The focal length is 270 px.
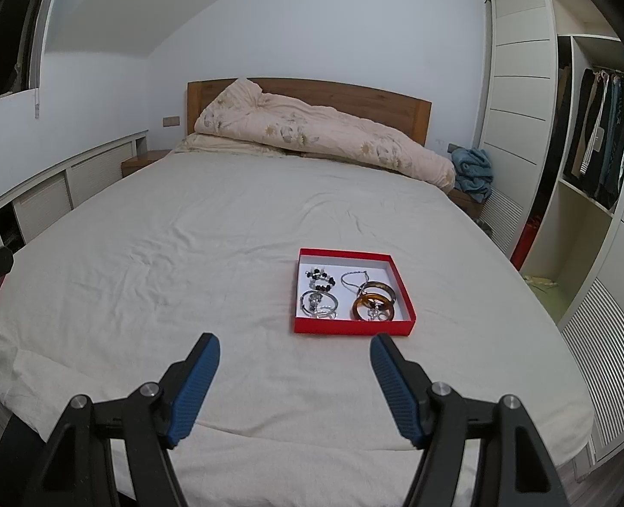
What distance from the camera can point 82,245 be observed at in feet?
1.775

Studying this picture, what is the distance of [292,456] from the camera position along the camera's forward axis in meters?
0.241

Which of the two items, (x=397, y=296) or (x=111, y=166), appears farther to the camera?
(x=111, y=166)

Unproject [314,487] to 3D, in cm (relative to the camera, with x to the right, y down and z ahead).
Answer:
(0.8, 26.0, 20.9)

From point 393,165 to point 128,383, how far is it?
1.523m

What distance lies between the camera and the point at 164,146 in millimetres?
1925

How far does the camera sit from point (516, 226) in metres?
1.311

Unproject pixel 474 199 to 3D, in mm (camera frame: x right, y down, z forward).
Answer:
(1180, -397, 1625)

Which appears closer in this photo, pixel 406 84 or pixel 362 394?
pixel 362 394

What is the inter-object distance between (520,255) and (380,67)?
1.600 meters

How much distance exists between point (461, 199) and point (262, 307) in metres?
1.723

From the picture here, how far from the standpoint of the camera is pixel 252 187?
976 mm

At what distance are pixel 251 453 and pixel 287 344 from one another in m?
0.183

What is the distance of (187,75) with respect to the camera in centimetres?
158.3

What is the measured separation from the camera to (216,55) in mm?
1505

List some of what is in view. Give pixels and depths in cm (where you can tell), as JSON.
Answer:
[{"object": "black-and-white bead bracelet", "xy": [321, 279]}, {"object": "wooden headboard", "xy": [342, 93], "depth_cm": 163.7}, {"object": "shallow red box", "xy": [353, 326], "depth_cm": 40.9}, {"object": "silver chain", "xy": [354, 279]}, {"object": "open wardrobe", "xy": [592, 140]}, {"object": "crumpled quilt", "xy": [316, 136], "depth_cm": 141.2}]

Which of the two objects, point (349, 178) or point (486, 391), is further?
point (349, 178)

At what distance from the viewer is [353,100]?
1661 mm
